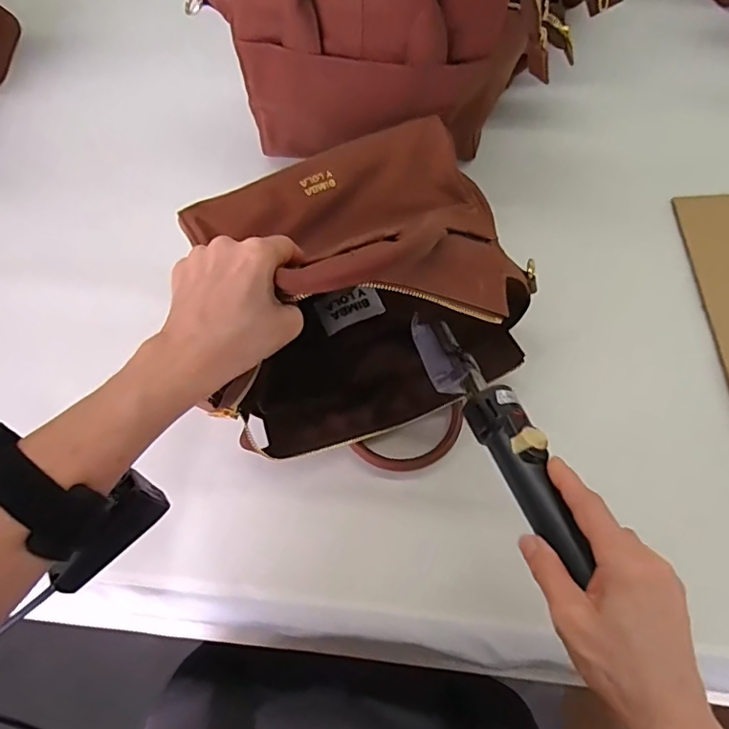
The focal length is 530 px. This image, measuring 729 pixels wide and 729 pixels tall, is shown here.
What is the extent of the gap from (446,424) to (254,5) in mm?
389

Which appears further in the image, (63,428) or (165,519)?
(165,519)

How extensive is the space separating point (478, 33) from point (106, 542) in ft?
1.53

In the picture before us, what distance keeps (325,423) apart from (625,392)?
27.1 centimetres

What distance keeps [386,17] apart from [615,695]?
19.02 inches

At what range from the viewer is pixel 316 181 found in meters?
0.44

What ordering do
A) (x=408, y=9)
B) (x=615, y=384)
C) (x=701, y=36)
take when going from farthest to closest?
1. (x=701, y=36)
2. (x=615, y=384)
3. (x=408, y=9)

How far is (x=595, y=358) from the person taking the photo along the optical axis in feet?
1.63

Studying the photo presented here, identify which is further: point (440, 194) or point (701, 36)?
point (701, 36)

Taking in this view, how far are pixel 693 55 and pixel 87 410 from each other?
0.77 m

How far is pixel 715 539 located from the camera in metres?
0.43

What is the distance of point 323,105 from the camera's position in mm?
521

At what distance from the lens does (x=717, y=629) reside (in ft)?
1.35

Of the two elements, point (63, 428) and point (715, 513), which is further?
point (715, 513)

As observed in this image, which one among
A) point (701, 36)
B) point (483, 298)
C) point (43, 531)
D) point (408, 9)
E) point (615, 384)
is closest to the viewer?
point (43, 531)

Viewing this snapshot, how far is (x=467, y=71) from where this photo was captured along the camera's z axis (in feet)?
1.55

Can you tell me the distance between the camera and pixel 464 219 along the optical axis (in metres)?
0.41

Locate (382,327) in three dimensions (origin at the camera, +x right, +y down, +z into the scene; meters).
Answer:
(0.016, -0.034, 0.496)

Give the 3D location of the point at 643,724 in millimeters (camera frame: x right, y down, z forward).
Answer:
(128, 165, 245)

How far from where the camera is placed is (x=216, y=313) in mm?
296

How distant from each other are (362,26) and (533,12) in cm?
13.6

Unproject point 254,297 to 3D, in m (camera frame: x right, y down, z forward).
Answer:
(-0.063, -0.039, 0.307)

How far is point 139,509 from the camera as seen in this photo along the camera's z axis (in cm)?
31.7
